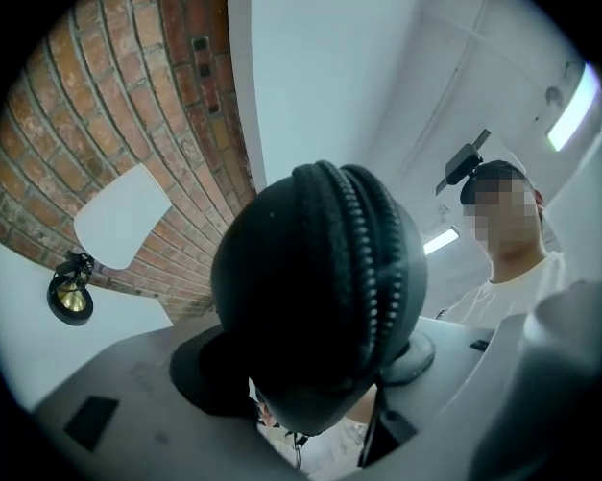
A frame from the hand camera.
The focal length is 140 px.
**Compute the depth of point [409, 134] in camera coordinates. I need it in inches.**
44.0 in.

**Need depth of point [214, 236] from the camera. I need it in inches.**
25.6 in.

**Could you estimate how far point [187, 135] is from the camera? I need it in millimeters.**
292 mm.

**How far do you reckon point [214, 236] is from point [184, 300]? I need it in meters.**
0.460 m.

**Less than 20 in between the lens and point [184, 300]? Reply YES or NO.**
NO.

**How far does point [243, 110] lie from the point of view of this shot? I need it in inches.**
12.4 in.

